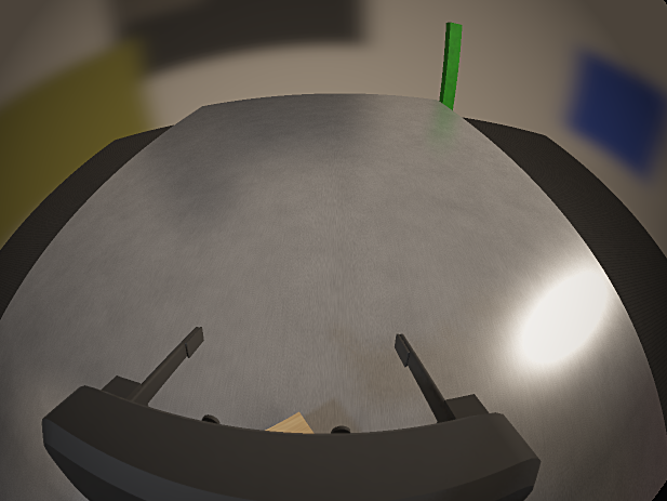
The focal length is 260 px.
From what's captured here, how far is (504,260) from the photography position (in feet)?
1.112

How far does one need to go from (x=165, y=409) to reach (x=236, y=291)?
0.164m

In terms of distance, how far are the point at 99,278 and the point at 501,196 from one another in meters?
0.755

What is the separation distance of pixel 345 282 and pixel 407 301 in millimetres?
77

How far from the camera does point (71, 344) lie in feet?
0.715

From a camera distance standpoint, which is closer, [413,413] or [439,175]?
[413,413]

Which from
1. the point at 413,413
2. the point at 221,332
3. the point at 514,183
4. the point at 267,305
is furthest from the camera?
the point at 514,183

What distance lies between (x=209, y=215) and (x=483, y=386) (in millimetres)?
461

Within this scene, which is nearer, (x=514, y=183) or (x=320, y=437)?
(x=320, y=437)

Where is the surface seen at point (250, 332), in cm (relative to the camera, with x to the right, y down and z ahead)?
(-8.9, 8.9, 26.5)

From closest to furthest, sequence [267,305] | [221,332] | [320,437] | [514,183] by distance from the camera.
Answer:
[320,437] < [221,332] < [267,305] < [514,183]

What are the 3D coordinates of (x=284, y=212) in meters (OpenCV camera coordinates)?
(-0.078, -0.061, 0.415)

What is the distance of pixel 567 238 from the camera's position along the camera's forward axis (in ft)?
1.226

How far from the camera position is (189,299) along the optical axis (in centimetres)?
29.2

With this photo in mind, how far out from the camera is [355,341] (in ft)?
0.857

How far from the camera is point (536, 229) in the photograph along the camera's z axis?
39.0 centimetres

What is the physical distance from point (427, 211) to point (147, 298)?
1.459 ft

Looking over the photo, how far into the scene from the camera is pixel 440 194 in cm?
45.8

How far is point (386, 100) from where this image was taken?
0.998 meters

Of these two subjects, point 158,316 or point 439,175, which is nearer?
point 158,316

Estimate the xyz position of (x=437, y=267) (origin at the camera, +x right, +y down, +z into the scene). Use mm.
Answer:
(138, 23, 332)

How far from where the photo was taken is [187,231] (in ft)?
1.263

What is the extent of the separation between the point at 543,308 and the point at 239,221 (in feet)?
1.545
